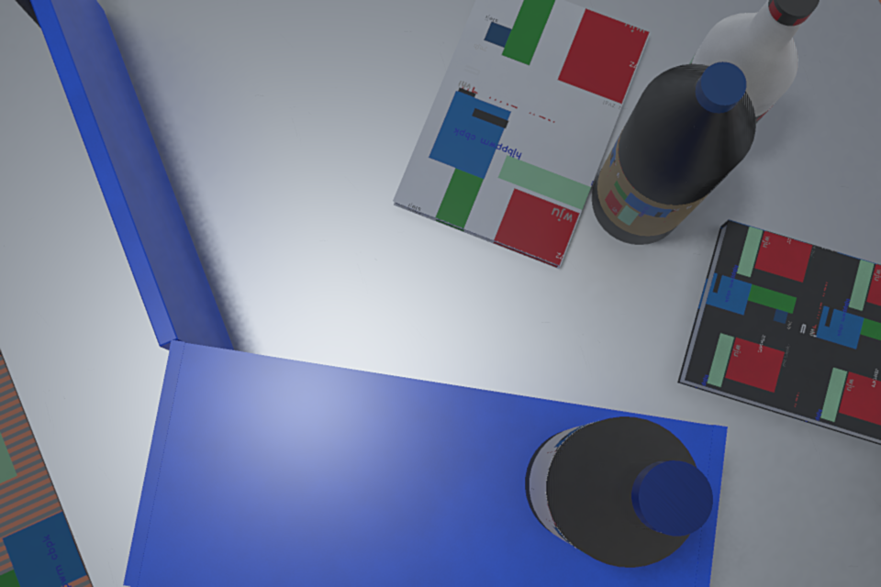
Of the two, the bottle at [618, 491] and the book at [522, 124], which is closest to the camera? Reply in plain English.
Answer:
The bottle is closest.
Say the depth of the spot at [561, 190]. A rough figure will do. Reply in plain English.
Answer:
100cm, roughly.
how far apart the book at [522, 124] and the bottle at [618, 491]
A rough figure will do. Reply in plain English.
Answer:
My estimate is 58cm.
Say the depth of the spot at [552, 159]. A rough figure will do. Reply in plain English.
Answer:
Depth: 100cm.
